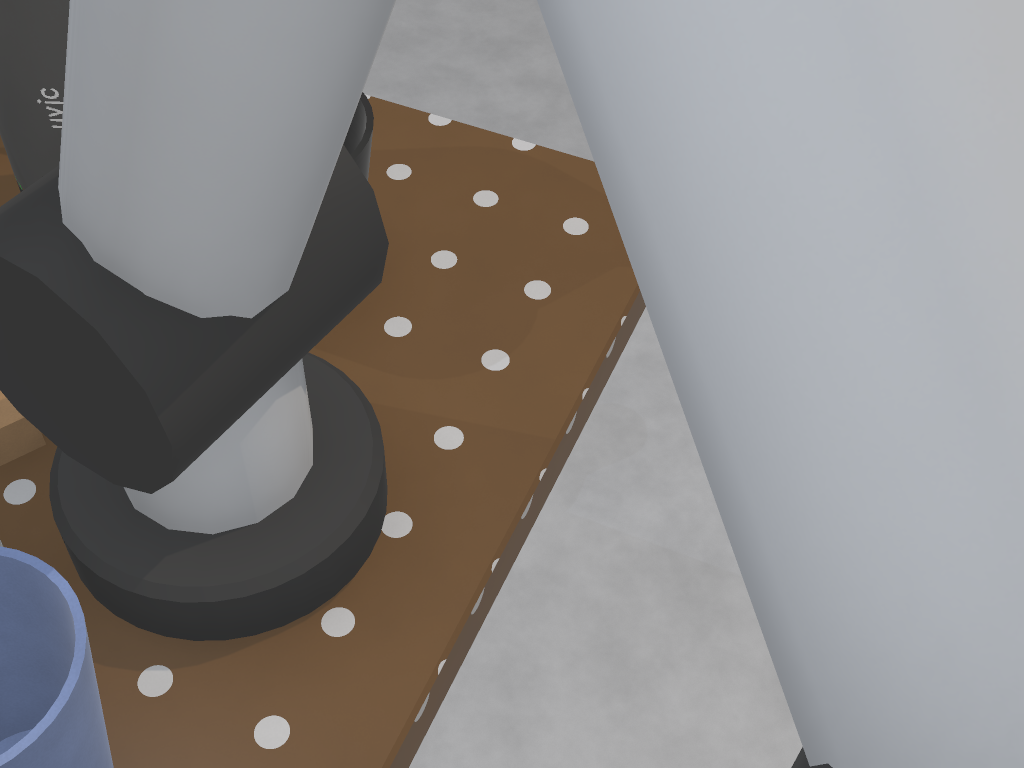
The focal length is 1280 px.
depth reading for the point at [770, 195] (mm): 141
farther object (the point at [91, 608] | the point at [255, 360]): point at [91, 608]
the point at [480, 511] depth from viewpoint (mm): 514
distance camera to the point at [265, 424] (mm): 435
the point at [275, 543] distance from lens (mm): 460
